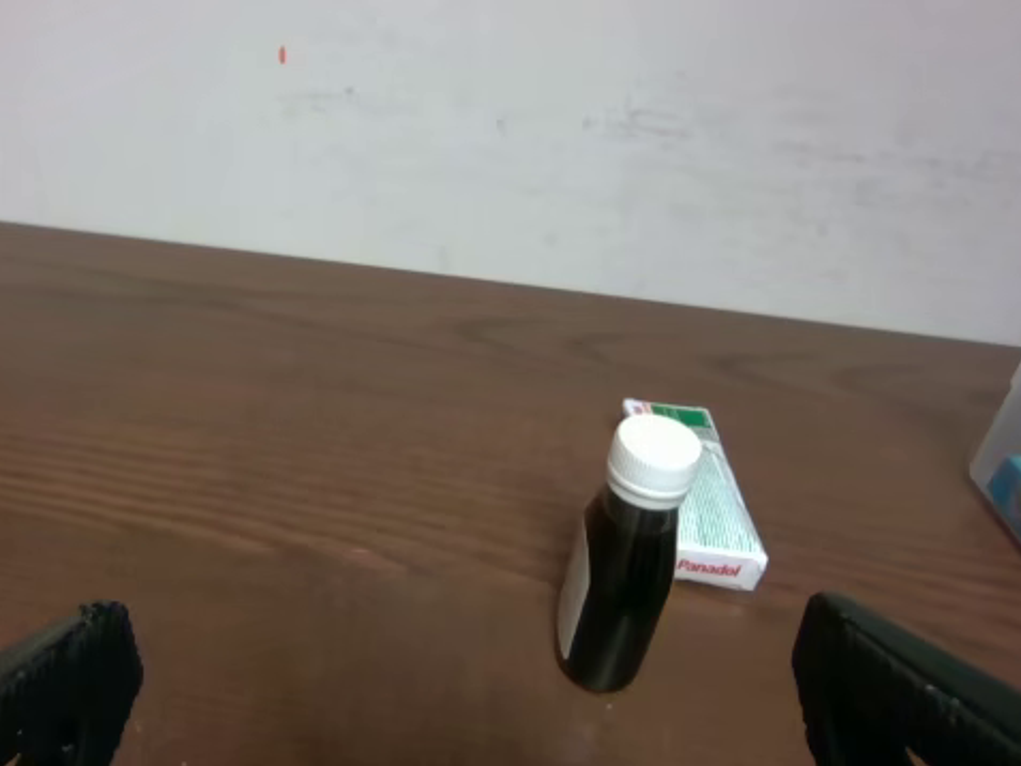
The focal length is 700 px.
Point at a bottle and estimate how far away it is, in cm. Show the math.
Position in the image: (619, 578)
Edges: (575, 538), (672, 566)
Apparent size = √((672 - 575)² + (566 - 538)²) = 101 px
Physical size ≈ 3.6 cm
Depth = focal length × physical size / apparent size = 700 × 3.6 / 101 = 25.0 cm
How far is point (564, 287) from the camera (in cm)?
61.5
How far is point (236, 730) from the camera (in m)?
0.252
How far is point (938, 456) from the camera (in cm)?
44.5
